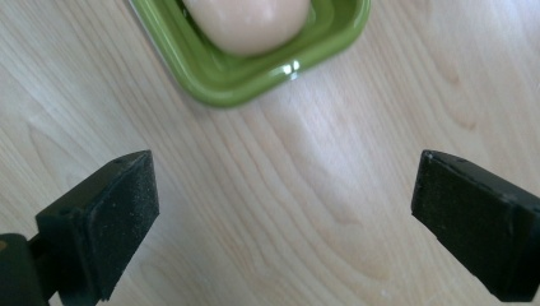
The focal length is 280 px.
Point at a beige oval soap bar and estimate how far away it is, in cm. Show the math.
Position in the image: (248, 27)
Endpoints: (201, 28), (301, 28)
Size in the image = 301 − 201 = 100 px
Real size ≈ 4.3 cm
Depth = focal length × real size / size in the image = 280 × 4.3 / 100 = 12.0 cm
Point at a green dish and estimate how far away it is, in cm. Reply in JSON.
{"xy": [223, 79], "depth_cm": 12.1}
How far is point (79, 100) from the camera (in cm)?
14.4
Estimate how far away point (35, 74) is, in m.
0.139
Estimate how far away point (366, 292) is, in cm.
19.4
